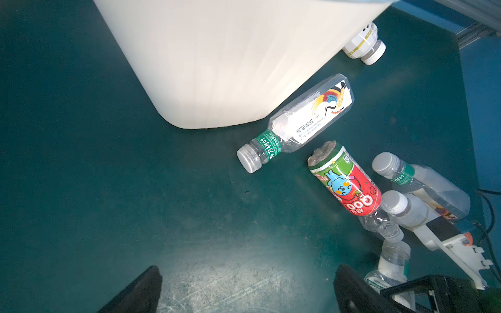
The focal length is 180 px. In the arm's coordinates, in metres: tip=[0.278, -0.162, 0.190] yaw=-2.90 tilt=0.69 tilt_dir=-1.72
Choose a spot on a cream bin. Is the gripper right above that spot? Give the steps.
Cream bin: at (216, 54)
Where the gripper would land: (212, 220)
Gap right in the image ≈ -0.019 m, after correcting for the viewing angle (in raw pixels, the point is right of the landing spot)
Gap up in the image ≈ 0.122 m
Image right, in the arm's axes = (cos(yaw), sin(yaw)) = (cos(-2.90), sin(-2.90)) = (-0.971, -0.239)
Image up, in the arm's axes = (-sin(yaw), cos(yaw)) = (0.239, -0.971)
Move = gap right × image right + gap up × image up = -0.019 × (-0.971, -0.239) + 0.122 × (0.239, -0.971) = (0.048, -0.114) m
Goal = tip + move = (0.278, -0.162) + (0.048, -0.114) = (0.326, -0.276) m
Length of the move = √(0.048² + (-0.114)²) = 0.124 m
Lined up (within 0.02 m)? 0.124 ≥ 0.02, so no
